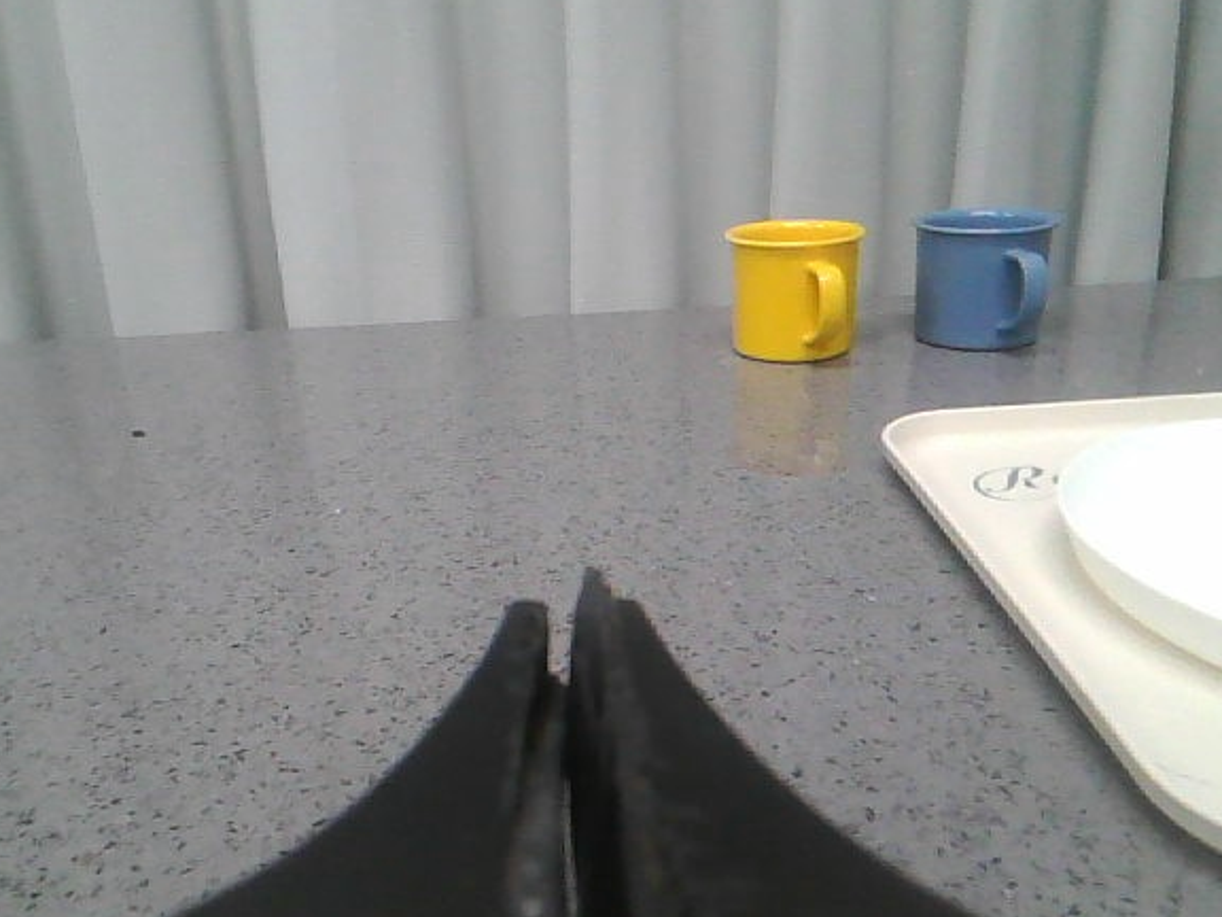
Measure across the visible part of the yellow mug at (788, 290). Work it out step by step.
Real size ≈ 6.5 cm
Edges: (737, 290), (856, 290)
Size in the image = 856 - 737 = 119 px
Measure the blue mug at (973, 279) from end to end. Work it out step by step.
Real size ≈ 7.0 cm
Edges: (917, 279), (1046, 279)
Size in the image = 1046 - 917 = 129 px
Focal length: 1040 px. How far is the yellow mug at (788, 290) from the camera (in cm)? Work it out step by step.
Depth = focal length · real size / size in the image = 1040 · 6.5 / 119 = 56.8 cm
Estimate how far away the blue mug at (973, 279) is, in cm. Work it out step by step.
Depth = focal length · real size / size in the image = 1040 · 7.0 / 129 = 56.4 cm
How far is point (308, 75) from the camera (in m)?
0.677
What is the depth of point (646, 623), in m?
0.112
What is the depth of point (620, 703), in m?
0.093
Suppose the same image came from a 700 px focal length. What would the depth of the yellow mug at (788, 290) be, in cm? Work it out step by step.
Depth = focal length · real size / size in the image = 700 · 6.5 / 119 = 38.2 cm
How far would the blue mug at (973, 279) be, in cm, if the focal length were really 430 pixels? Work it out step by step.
Depth = focal length · real size / size in the image = 430 · 7.0 / 129 = 23.3 cm
